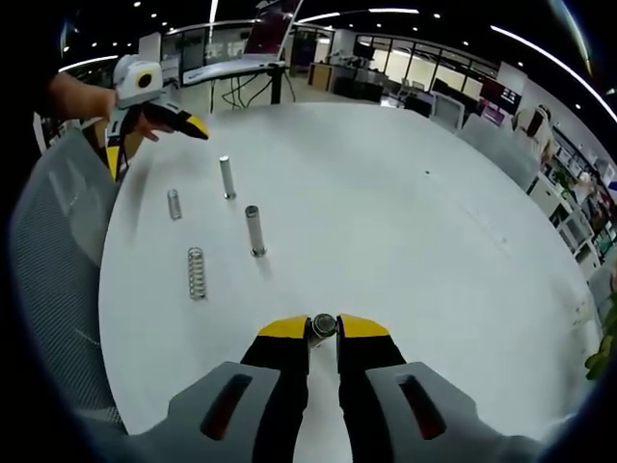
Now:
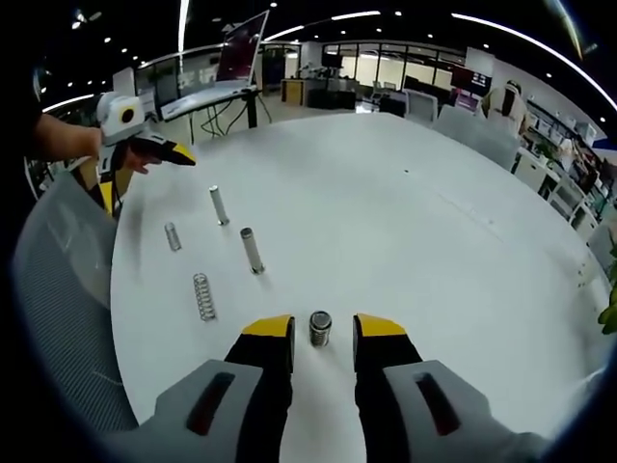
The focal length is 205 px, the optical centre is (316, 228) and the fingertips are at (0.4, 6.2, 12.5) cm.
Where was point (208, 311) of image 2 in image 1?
[198, 289]
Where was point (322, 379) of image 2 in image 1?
[317, 380]
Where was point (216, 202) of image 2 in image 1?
[225, 173]
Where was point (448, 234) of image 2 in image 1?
[461, 246]
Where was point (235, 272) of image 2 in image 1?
[234, 251]
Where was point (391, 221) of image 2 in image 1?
[405, 222]
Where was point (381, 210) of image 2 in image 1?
[396, 209]
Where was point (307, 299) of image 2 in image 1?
[306, 291]
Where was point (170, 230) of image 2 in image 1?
[172, 197]
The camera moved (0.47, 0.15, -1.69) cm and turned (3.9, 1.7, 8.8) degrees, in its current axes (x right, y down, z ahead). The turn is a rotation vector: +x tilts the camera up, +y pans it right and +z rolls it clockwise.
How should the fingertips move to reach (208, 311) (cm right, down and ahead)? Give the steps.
Same point in image 1: (198, 289)
Lens distortion: too large to triangulate
Estimated depth ≈ 17.2 cm
Right of the camera ≈ -10.8 cm
Down from the camera ≈ 8.3 cm
From the fingertips = (right, down, depth) - fingertips = (-10.8, 8.3, 17.2) - (0.4, 6.2, 12.5) = (-11.2, 2.1, 4.7) cm
Between the fingers? no
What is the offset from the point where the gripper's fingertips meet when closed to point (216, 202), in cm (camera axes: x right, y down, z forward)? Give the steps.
Same point in image 1: (225, 173)
Lens distortion: small
With the camera's turn undone = (225, 173) rotated by (-3.9, -1.7, -8.8) degrees = (213, 202)
Disparity in x = 213 - 216 = -3 px, too small to triangulate
Estimated depth ≈ 23.9 cm
Right of the camera ≈ -12.8 cm
Down from the camera ≈ -3.3 cm
From the fingertips = (right, down, depth) - fingertips = (-12.8, -3.3, 23.9) - (0.4, 6.2, 12.5) = (-13.2, -9.5, 11.4) cm
Between the fingers? no
